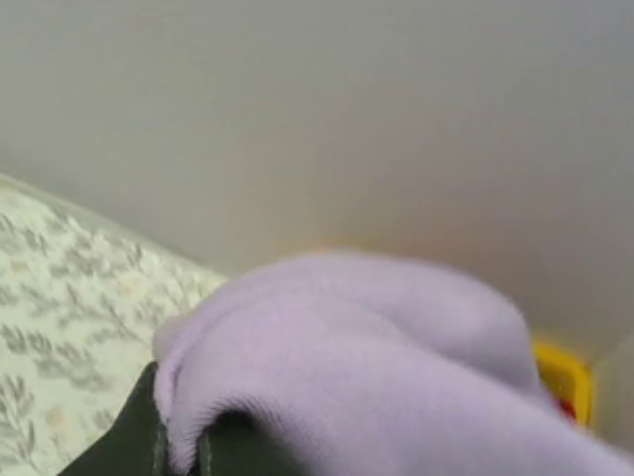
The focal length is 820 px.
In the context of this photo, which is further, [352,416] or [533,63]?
[533,63]

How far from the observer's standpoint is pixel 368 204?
2.121ft

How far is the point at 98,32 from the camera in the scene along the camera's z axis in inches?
23.84

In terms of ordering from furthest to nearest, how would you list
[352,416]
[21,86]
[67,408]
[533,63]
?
1. [21,86]
2. [67,408]
3. [533,63]
4. [352,416]

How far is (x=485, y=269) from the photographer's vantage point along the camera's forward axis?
0.658 m

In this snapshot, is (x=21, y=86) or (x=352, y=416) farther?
(x=21, y=86)

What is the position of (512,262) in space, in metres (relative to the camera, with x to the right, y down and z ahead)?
(0.145, 0.020, 0.644)

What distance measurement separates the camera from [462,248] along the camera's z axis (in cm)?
64.9

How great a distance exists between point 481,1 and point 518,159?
11.9 cm

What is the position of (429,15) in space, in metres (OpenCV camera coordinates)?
(0.066, -0.134, 0.517)

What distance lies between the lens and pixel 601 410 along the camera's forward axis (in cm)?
65.8

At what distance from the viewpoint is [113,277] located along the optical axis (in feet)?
2.338

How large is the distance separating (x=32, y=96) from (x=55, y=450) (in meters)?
0.298

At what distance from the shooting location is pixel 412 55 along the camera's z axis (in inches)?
21.28

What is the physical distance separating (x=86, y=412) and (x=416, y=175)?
0.315 metres

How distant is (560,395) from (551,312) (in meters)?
0.068

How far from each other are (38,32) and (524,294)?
0.432 meters

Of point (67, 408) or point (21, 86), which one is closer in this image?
point (67, 408)

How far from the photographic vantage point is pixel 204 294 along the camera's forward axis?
0.726m

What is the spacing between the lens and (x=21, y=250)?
2.313 ft

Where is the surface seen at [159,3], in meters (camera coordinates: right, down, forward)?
(-0.111, -0.165, 0.571)

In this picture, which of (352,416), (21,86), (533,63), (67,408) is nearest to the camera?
(352,416)
